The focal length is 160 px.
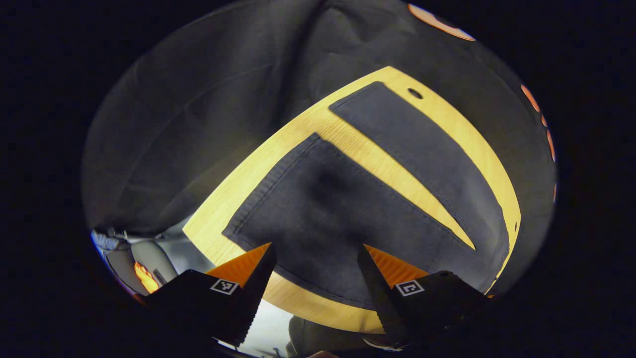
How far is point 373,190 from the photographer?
0.23 metres

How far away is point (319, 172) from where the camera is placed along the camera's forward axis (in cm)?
22.8

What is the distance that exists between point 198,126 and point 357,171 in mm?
616

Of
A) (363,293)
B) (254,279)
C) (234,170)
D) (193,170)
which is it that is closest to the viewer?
(254,279)

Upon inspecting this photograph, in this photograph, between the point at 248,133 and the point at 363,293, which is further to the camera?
the point at 248,133

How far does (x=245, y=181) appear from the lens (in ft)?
0.71

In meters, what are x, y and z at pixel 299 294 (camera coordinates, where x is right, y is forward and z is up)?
(-0.025, 0.167, -0.173)

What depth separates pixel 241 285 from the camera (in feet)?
0.23

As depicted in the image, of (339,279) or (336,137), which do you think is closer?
(339,279)

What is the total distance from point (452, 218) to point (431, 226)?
2.69 inches

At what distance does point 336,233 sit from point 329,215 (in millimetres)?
30

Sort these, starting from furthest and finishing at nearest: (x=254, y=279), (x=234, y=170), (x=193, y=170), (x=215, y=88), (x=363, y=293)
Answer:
(x=193, y=170) → (x=215, y=88) → (x=234, y=170) → (x=363, y=293) → (x=254, y=279)

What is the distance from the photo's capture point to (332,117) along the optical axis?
0.27 m

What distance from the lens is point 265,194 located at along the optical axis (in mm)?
212

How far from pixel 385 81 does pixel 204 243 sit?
0.58m

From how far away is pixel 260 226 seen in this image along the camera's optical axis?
196 millimetres

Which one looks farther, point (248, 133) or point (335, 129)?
point (248, 133)

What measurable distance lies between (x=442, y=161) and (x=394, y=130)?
0.13 meters

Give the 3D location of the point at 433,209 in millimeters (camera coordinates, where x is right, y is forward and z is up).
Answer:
(201, 222, -52)

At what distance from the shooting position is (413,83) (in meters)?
0.36

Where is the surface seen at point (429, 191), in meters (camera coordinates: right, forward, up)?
(0.199, 0.233, -0.018)

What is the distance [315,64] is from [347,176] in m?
0.70

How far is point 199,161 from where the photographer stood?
0.62 meters
